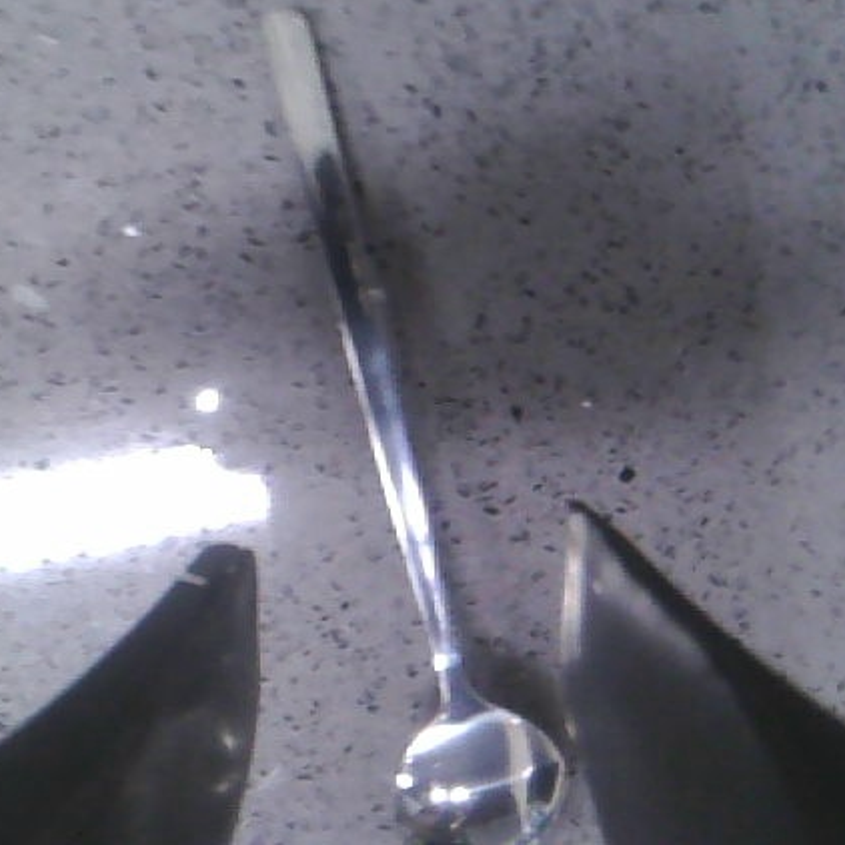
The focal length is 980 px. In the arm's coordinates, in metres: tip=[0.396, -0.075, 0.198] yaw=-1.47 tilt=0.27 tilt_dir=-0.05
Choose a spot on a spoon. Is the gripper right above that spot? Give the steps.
Spoon: at (479, 773)
Where the gripper would land: (400, 464)
Gap right in the image ≈ 0.014 m
Gap up in the image ≈ -0.068 m
Image right, in the arm's axes = (cos(yaw), sin(yaw)) = (cos(-1.47), sin(-1.47)) = (0.101, -0.995)
Image up, in the arm's axes = (-sin(yaw), cos(yaw)) = (0.995, 0.101)
Move = gap right × image right + gap up × image up = 0.014 × (0.101, -0.995) + (-0.068) × (0.995, 0.101) = (-0.066, -0.021) m
Target = tip + move = (0.396, -0.075) + (-0.066, -0.021) = (0.330, -0.096) m
Length of the move = √((-0.066)² + (-0.021)²) = 0.069 m
Lined up (within 0.02 m)? 0.069 ≥ 0.02, so no
